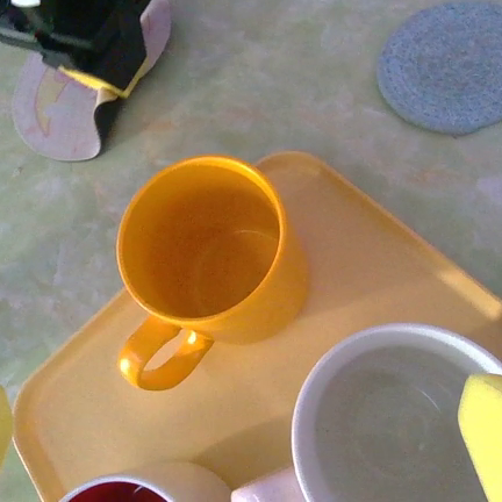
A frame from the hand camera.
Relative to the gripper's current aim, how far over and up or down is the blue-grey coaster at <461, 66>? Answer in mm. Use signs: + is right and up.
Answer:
158, 41
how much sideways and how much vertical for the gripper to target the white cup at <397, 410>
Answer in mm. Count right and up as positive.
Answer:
89, -117
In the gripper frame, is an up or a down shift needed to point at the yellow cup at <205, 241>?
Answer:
down
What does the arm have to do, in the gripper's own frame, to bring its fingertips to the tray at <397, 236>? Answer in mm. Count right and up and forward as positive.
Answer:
102, -50, 177
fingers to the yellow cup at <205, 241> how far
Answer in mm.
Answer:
203
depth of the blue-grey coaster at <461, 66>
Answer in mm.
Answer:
305
